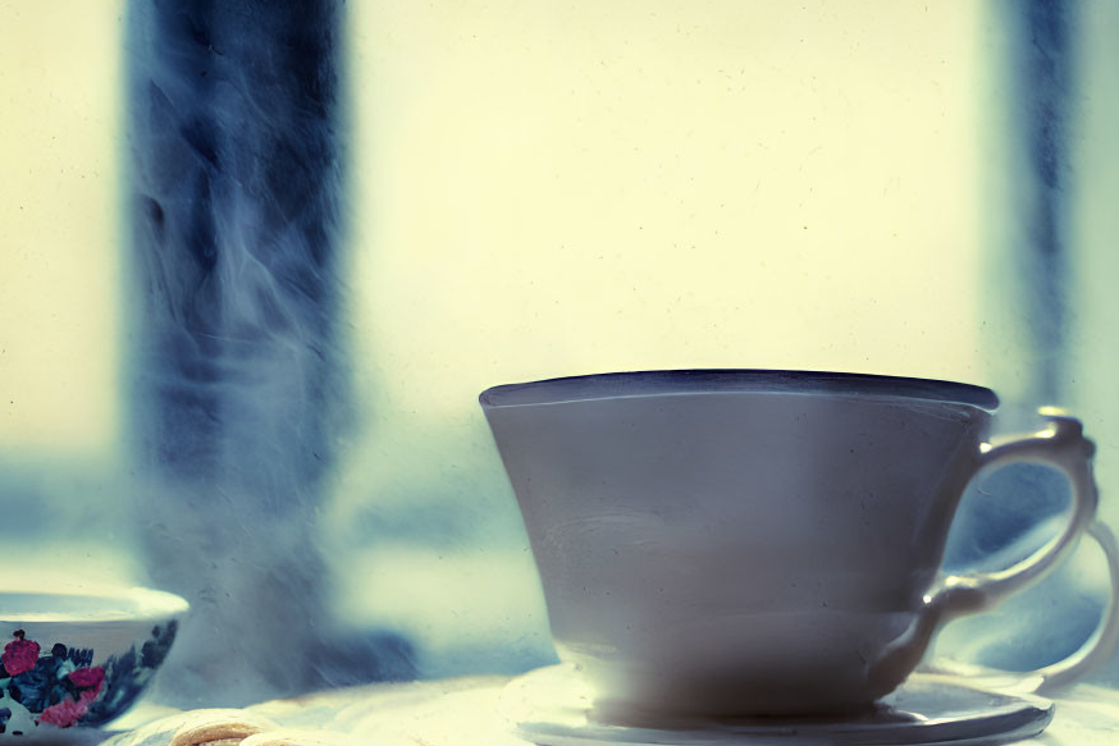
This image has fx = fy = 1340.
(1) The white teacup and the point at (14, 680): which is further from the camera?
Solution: the point at (14, 680)
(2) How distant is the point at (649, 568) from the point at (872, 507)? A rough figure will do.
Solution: 2 inches
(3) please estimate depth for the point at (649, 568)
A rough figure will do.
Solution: 11 inches
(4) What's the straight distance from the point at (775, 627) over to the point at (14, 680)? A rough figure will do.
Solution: 8 inches
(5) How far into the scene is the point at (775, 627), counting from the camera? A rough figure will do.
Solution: 11 inches
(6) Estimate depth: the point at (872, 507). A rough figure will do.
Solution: 12 inches
